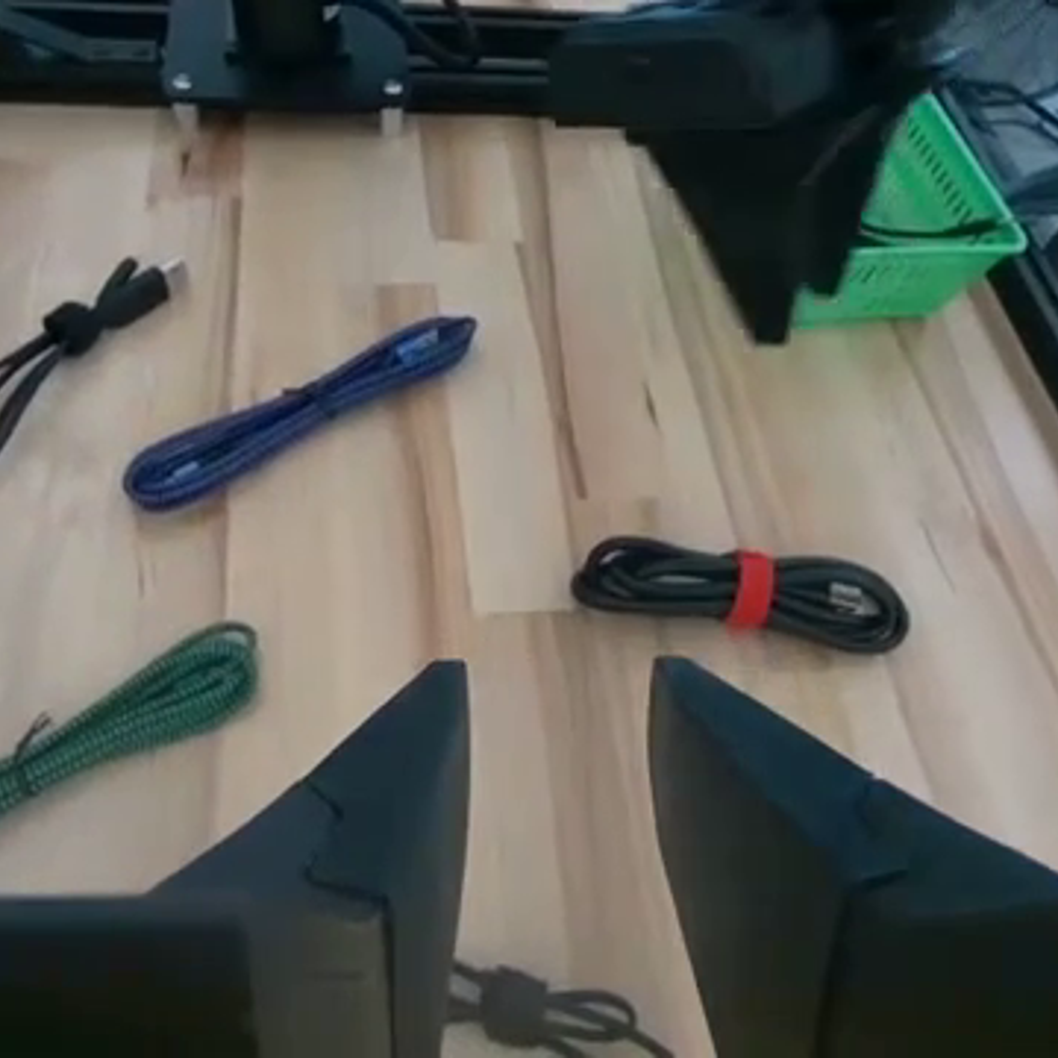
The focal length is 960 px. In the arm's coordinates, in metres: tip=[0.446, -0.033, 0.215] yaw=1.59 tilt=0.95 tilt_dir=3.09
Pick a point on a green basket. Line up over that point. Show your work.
Green basket: pixel (906, 277)
Going straight down, the gripper lands at: (442, 1000)
Offset right in the picture: about 0.208 m
Offset up in the picture: about 0.302 m
Picture right, in the arm's axes = (cos(yaw), sin(yaw)) = (cos(1.59), sin(1.59)) = (-0.019, 1.000)
Picture up, in the arm's axes = (-sin(yaw), cos(yaw)) = (-1.000, -0.019)
Move = offset right * picture right + offset up * picture up = 0.208 * (-0.019, 1.000) + 0.302 * (-1.000, -0.019) = (-0.306, 0.202) m
Target = tip + move = (0.446, -0.033) + (-0.306, 0.202) = (0.140, 0.169) m
Length of the move = sqrt((-0.306)^2 + 0.202^2) = 0.367 m
Already lined up (within 0.02 m)? 0.367 >= 0.02, so no
